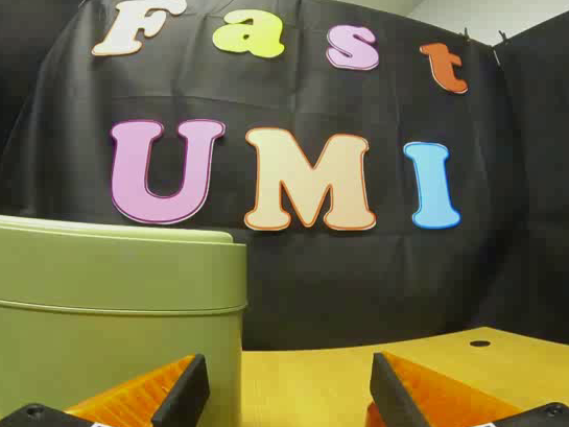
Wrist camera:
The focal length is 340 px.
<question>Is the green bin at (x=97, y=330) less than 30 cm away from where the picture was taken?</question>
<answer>Yes</answer>
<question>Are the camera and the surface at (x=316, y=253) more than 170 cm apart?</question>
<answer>No</answer>
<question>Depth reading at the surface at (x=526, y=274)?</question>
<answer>Approximately 77.6 cm</answer>
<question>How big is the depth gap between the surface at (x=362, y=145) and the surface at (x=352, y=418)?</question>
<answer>Approximately 50.4 cm</answer>
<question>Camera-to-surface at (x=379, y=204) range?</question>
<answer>Approximately 83.4 cm</answer>
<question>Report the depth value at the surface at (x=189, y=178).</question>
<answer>Approximately 76.1 cm</answer>
